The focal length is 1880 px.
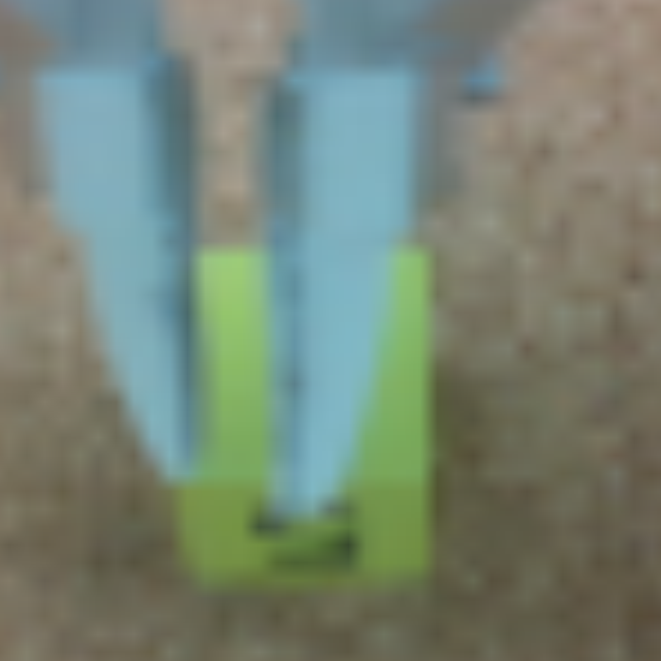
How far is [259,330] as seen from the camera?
24.3 centimetres

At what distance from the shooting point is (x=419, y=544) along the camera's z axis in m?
0.25

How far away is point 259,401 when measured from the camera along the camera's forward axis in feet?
0.78

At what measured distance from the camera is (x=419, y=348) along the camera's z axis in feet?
0.79

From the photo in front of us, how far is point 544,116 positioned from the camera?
29.9 centimetres

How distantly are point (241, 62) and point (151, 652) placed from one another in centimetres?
10.0

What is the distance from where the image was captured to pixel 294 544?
0.828 feet

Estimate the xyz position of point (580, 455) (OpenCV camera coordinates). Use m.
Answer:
(0.036, 0.018, 0.271)

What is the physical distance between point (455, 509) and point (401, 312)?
0.04 meters

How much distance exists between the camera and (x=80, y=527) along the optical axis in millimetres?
270

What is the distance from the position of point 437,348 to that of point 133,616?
0.06 m

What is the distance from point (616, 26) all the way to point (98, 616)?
0.13 meters

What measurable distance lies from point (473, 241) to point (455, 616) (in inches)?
2.38

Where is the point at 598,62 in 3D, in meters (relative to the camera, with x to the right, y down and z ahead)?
(0.043, -0.043, 0.303)

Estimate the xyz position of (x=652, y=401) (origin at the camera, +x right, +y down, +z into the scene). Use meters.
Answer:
(0.047, 0.010, 0.275)

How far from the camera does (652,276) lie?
284mm

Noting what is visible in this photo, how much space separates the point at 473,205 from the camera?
292mm

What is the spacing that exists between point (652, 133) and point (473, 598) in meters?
0.08
